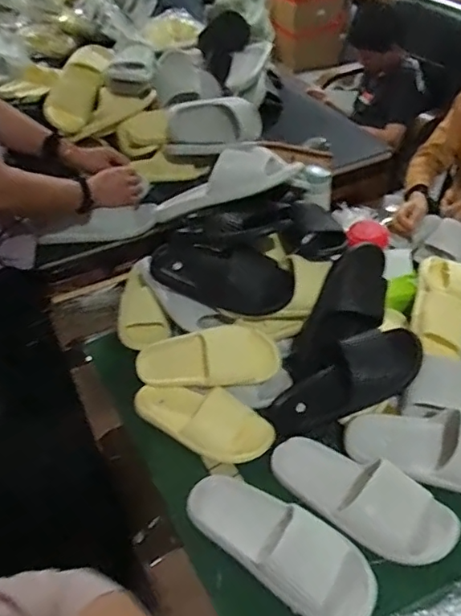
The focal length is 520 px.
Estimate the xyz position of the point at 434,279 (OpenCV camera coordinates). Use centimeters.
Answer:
(37.7, -5.3, 93.0)

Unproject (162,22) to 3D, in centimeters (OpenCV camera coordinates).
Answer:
(-24.8, -105.6, 193.3)

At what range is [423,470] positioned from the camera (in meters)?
0.75

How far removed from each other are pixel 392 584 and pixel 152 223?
31.79 inches

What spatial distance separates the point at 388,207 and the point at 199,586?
3.192 ft

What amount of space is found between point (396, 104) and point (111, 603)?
189.8 cm

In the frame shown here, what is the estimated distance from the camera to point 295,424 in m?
0.83

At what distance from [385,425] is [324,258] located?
0.31 meters

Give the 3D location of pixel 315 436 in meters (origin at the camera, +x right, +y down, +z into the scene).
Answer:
(0.137, 0.207, 0.826)

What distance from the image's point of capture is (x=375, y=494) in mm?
694

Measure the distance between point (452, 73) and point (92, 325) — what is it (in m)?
1.48

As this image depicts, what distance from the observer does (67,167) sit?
3.743 ft

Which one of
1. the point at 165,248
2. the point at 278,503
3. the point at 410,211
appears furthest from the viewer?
the point at 410,211

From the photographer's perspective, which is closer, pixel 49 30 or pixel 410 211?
pixel 410 211

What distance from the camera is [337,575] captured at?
649 millimetres

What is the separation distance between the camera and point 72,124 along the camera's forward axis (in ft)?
4.03

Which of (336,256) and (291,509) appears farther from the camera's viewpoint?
(336,256)

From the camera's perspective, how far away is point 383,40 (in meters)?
1.77

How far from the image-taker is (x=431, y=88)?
1.74 meters

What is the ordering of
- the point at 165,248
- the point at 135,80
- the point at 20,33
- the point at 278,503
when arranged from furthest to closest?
1. the point at 20,33
2. the point at 135,80
3. the point at 165,248
4. the point at 278,503

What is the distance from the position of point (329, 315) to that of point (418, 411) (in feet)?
0.70

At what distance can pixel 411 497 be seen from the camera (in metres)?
0.69

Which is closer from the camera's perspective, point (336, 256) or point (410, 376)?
point (410, 376)
